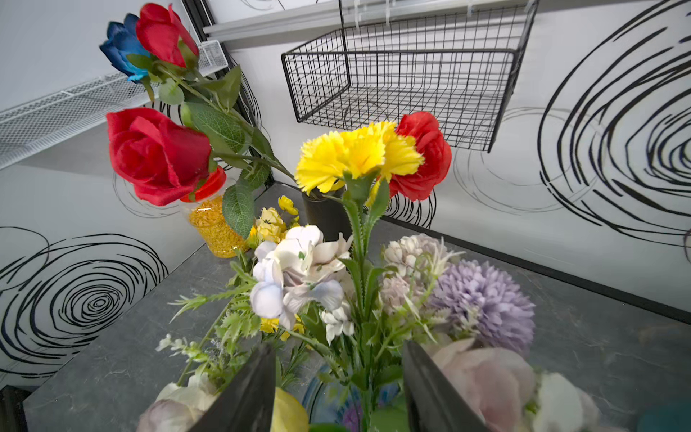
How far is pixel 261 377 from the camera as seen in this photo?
7.7cm

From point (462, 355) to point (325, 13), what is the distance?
0.481 m

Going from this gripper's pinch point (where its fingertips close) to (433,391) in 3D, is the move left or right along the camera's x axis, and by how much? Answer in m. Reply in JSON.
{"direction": "right", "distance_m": 0.026}

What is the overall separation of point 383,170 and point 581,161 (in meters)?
0.413

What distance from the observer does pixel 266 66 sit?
23.44 inches

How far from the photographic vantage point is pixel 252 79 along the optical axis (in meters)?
0.655

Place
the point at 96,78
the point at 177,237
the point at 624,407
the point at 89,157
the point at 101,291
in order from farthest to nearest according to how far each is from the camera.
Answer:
the point at 177,237 → the point at 101,291 → the point at 89,157 → the point at 96,78 → the point at 624,407

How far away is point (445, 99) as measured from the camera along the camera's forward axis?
0.406 metres

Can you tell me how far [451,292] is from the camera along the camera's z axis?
0.472 feet

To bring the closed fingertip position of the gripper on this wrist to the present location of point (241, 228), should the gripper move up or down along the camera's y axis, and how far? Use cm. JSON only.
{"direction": "up", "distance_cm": 4.0}

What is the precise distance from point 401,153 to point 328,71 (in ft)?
1.281

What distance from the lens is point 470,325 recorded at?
12.7 centimetres

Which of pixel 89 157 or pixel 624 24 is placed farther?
pixel 89 157

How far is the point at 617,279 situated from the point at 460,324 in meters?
0.514

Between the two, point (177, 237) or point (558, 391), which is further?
point (177, 237)

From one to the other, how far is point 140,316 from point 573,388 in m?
0.730

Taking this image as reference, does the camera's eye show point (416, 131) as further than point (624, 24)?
No

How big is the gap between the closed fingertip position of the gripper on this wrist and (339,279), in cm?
6.6

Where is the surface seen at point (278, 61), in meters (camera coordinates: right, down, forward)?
(-0.138, -0.333, 0.562)

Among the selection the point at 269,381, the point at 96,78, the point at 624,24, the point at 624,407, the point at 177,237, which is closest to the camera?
the point at 269,381

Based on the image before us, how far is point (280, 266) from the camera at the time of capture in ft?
0.519

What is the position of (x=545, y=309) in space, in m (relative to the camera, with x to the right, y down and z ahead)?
(0.357, 0.151, 0.414)

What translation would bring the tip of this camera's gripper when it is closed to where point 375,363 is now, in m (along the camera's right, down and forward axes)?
(0.024, 0.042, 0.066)

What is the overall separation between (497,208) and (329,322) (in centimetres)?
45.9

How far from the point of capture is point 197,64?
282mm

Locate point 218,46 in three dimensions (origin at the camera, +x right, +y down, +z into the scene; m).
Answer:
(-0.293, -0.383, 0.590)

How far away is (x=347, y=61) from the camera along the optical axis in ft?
1.393
